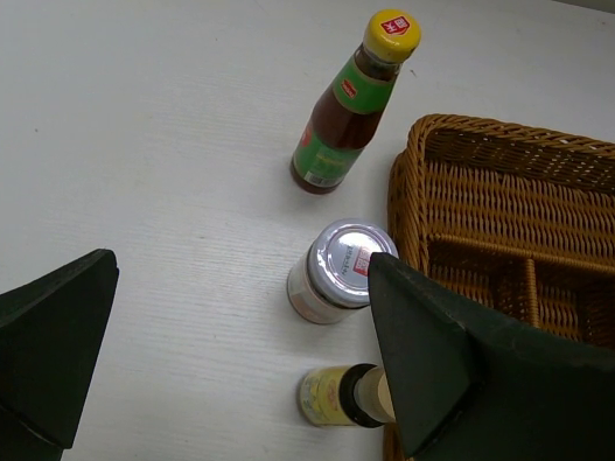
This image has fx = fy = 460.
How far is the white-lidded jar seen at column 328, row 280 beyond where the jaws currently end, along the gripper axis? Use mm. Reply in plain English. For the fingertips to be even with the white-lidded jar seen at column 328, row 280, the arm must advance 77mm.
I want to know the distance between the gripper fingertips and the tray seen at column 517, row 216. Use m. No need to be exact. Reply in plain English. The distance separating the tray seen at column 517, row 216 from the fingertips is 0.40m.
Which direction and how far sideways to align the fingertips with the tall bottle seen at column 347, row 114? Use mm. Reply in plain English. To be in line with the tall bottle seen at column 347, row 114, the fingertips should slide 69mm to the right.
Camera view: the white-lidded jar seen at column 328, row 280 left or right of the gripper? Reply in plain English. To center on the white-lidded jar seen at column 328, row 280, the arm must translate right.
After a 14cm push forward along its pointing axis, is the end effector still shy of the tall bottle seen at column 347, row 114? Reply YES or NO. YES
